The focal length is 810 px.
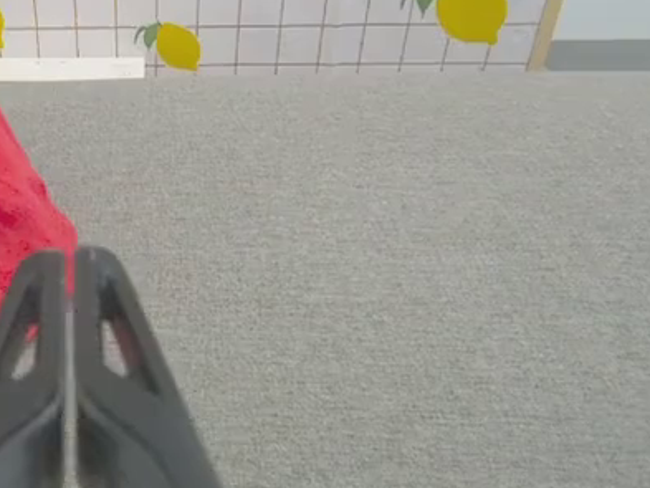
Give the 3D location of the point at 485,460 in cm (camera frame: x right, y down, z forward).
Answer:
(4.7, 6.6, 28.0)

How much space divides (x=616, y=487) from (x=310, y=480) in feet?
0.29

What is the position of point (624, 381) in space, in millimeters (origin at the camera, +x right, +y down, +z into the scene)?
(95, 45, 315)

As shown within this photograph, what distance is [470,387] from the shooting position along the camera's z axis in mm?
302

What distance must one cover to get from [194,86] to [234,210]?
0.454 ft

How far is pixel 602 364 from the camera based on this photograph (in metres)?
0.32

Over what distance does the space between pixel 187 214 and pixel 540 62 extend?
0.80 meters

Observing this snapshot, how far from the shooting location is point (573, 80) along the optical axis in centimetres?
52.5

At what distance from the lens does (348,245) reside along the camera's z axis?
0.35m

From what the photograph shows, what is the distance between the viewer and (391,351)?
30.9 centimetres

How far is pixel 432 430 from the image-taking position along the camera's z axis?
0.935ft

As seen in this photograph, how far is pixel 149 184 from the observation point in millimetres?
372

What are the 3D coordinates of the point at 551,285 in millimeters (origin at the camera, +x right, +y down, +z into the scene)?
(81, 15, 350)

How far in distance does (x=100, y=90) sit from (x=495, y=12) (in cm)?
66.8

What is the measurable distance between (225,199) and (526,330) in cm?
12.8

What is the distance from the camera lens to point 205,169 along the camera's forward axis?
38.8 centimetres

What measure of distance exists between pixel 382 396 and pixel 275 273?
0.218 feet

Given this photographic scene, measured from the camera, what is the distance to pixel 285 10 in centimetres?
97.2
